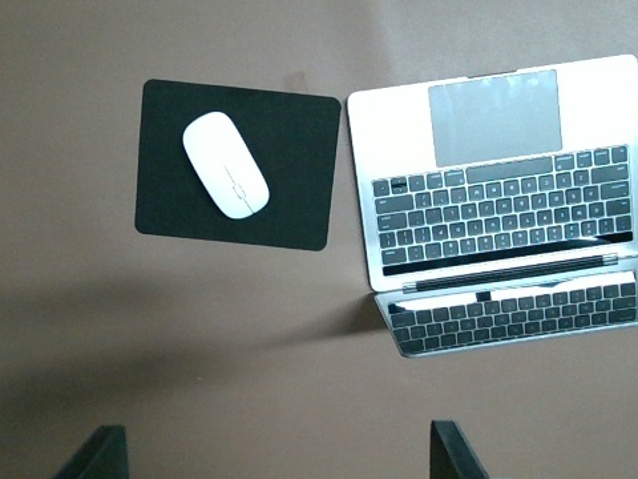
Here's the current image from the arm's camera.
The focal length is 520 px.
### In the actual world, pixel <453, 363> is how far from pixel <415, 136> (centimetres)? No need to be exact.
25 cm.

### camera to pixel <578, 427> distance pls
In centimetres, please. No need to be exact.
58 cm.

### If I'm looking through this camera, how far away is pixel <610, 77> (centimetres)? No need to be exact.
53 cm.

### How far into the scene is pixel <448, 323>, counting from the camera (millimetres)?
410 mm.

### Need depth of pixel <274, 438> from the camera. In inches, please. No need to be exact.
23 in.

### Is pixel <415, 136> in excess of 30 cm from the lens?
Yep.

